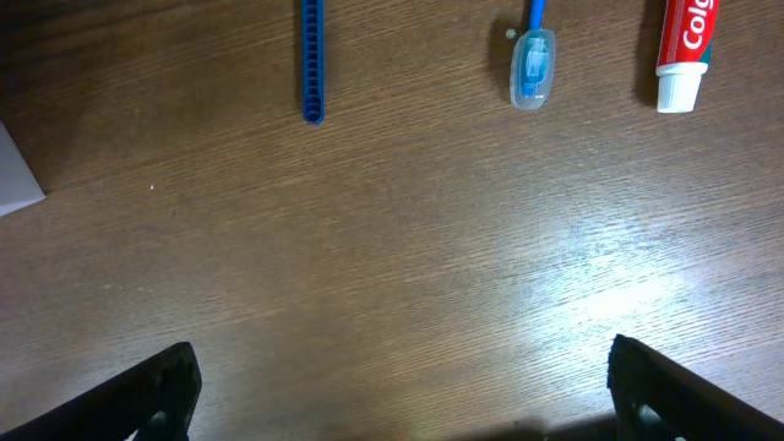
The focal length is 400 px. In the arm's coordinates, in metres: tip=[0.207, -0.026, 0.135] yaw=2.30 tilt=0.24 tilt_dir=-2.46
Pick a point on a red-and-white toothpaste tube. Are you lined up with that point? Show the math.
Red-and-white toothpaste tube: pixel (679, 69)
Going straight down, the gripper lands at: (386, 231)
Error right in the picture ≈ 0.150 m
Error up in the picture ≈ 0.091 m
Picture right, in the arm's axes = (cos(yaw), sin(yaw)) = (cos(2.30), sin(2.30)) = (-0.666, 0.746)
Picture up, in the arm's axes = (-sin(yaw), cos(yaw)) = (-0.746, -0.666)
Move = error right × picture right + error up × picture up = 0.150 × (-0.666, 0.746) + 0.091 × (-0.746, -0.666) = (-0.168, 0.051) m
Target = tip + move = (0.207, -0.026) + (-0.168, 0.051) = (0.039, 0.025) m
Length of the move = √((-0.168)² + 0.051²) = 0.176 m
Lined up (within 0.02 m)? 0.176 ≥ 0.02, so no
